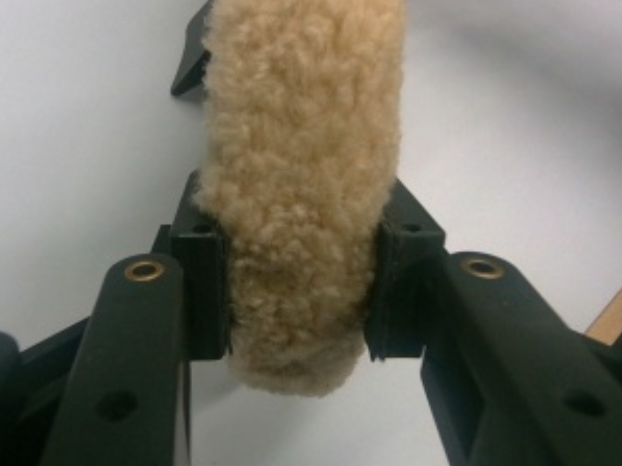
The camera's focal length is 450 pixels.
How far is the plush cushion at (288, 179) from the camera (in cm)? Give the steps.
Actual size ≈ 3.9 cm
Endpoints: (200, 173), (391, 186)
Size in pixels = √((391 − 200)² + (186 − 173)²) = 191 px
Depth = focal length × actual size / size in pixels = 450 × 3.9 / 191 = 9.2 cm
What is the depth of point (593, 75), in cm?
34.4
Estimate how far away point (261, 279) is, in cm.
9.1
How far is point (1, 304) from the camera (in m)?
0.14
